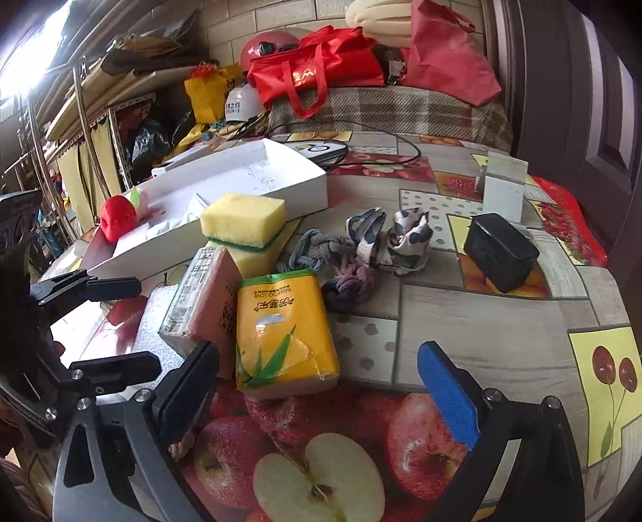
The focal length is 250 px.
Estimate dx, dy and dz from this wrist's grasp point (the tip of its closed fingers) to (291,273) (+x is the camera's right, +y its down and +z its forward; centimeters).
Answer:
(-1.7, -3.6, 2.5)

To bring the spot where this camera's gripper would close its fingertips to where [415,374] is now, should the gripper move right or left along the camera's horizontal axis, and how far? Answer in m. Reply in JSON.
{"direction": "right", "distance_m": 0.056}

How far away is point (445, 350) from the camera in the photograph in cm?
13.7

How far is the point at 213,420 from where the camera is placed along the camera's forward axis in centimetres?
11.7

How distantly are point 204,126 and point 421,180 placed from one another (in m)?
0.920

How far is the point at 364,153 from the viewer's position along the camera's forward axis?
41.6 centimetres

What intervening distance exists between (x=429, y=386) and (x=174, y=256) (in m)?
0.236

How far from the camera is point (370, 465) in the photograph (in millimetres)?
94

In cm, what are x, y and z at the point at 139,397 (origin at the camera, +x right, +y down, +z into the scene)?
(-6.1, 4.3, 6.1)

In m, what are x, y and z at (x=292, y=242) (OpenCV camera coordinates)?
(-0.024, -0.028, 0.233)

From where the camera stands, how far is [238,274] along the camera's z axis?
0.161 metres

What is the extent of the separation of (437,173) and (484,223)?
0.196 m

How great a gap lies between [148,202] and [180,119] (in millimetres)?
731

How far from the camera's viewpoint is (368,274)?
0.166 meters

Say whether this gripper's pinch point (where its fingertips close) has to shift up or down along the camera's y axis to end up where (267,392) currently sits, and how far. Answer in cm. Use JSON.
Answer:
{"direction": "down", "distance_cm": 2.5}

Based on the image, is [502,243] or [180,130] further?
[180,130]

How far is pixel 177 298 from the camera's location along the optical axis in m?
0.122

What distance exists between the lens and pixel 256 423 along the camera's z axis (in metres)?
0.116

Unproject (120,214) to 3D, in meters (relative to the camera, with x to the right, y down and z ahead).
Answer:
(-0.253, -0.075, 0.237)

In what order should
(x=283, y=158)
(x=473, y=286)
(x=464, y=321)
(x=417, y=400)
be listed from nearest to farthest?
(x=417, y=400) → (x=464, y=321) → (x=473, y=286) → (x=283, y=158)

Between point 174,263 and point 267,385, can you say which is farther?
point 174,263

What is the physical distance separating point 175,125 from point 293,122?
0.622 meters

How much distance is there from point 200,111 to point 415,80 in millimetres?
787

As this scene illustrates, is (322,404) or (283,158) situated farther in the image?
(283,158)

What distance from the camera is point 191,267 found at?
0.467ft

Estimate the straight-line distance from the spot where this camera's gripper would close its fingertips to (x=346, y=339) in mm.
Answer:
29

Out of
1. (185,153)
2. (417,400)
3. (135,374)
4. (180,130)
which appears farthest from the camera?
(180,130)
